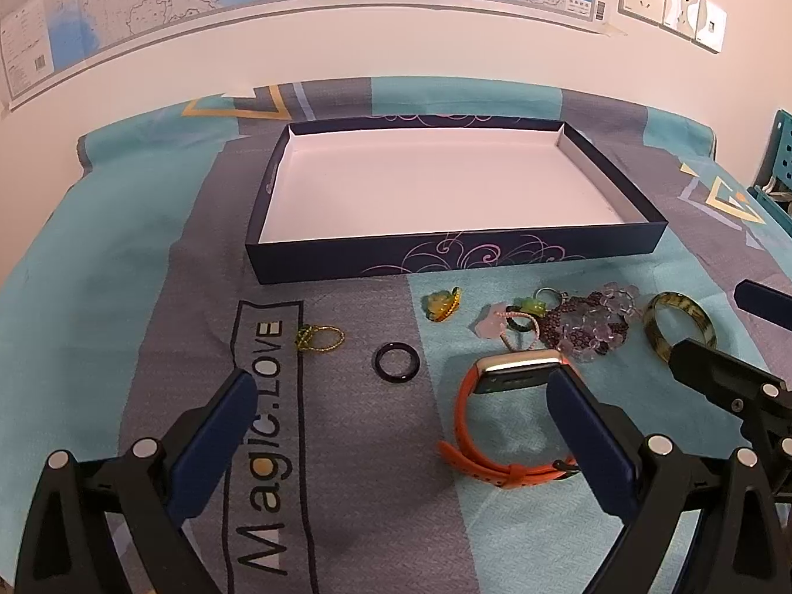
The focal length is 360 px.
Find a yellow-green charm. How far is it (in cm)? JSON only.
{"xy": [440, 304], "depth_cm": 19.5}
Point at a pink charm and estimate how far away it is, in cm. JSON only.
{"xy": [492, 322], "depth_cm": 19.2}
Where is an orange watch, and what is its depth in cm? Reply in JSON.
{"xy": [507, 418], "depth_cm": 15.3}
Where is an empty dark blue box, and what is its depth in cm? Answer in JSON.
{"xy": [457, 260], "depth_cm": 21.5}
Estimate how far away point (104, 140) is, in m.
0.346
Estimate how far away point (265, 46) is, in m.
0.345
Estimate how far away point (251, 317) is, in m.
0.191
